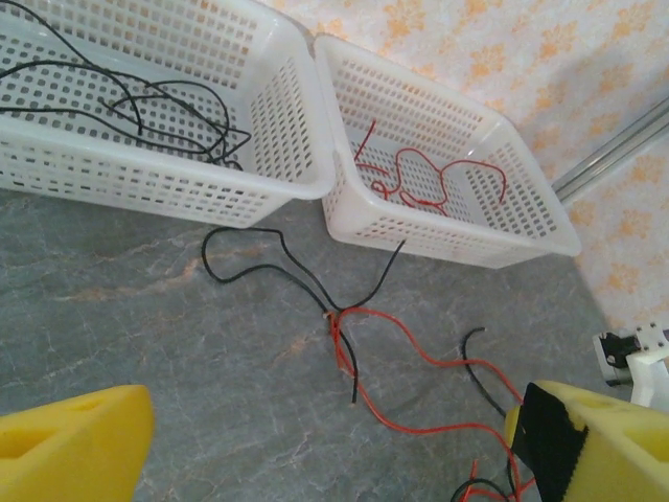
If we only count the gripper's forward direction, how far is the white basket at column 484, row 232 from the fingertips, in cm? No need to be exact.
31

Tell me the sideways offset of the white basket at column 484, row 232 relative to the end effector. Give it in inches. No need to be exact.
6 to the right

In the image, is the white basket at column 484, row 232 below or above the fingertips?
above

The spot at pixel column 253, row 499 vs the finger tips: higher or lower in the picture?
lower

